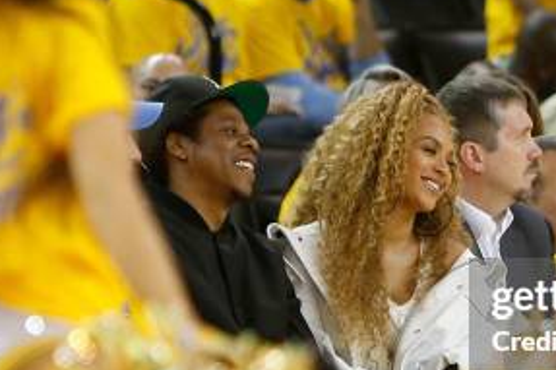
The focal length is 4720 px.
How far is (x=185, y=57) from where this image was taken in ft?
55.6

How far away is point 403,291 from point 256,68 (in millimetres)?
5811

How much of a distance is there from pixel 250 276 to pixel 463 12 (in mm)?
9719

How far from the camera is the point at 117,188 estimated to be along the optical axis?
7.47 m

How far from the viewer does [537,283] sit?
40.5 feet

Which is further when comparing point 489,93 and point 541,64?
point 541,64

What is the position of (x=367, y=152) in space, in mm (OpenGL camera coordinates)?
(233, 86, -12318)

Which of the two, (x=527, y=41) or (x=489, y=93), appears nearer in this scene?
(x=489, y=93)

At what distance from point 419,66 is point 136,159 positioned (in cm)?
916

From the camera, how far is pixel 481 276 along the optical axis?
12.4 metres

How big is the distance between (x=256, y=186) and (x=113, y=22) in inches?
51.7

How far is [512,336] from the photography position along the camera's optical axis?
1144 centimetres

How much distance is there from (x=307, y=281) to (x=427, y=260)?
446 millimetres

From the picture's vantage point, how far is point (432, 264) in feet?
40.9

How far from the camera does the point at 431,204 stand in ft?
40.4

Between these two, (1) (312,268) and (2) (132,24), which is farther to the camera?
(2) (132,24)

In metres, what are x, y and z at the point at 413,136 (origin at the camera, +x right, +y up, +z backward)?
(0.35, 0.13, -12.34)

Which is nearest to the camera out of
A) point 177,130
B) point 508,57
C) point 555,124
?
point 177,130

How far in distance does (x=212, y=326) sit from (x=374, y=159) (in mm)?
1222

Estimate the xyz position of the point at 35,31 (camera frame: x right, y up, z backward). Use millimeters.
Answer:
(-394, 249, -7696)

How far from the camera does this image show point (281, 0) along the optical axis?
18440mm

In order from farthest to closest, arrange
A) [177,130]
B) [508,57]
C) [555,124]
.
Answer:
[508,57] > [555,124] > [177,130]

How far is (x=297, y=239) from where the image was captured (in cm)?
1228
